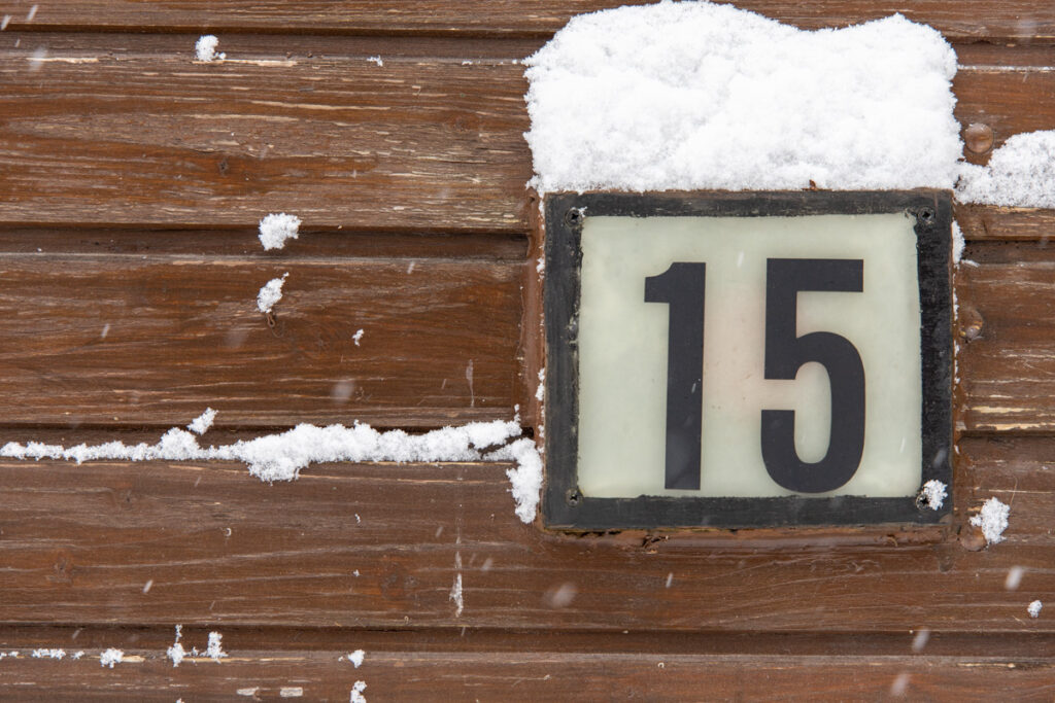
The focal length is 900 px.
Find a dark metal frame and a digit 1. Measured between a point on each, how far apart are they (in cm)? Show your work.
Dark metal frame: at (739, 510), depth ≈ 50.7 cm
Digit 1: at (683, 366), depth ≈ 50.5 cm
Offset in the image plane ≈ 8.6 cm
Depth offset = 50.7 - 50.5 = 0.2 cm
Total distance = √(offset in the image plane² + depth offset²) = √(8.6² + 0.2²) = 8.6 cm
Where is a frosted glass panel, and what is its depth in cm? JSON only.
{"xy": [743, 348], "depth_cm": 50.7}
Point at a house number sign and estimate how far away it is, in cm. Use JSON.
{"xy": [746, 358], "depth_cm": 50.6}
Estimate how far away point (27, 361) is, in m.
0.537
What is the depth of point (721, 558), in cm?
53.5
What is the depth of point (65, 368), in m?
0.537
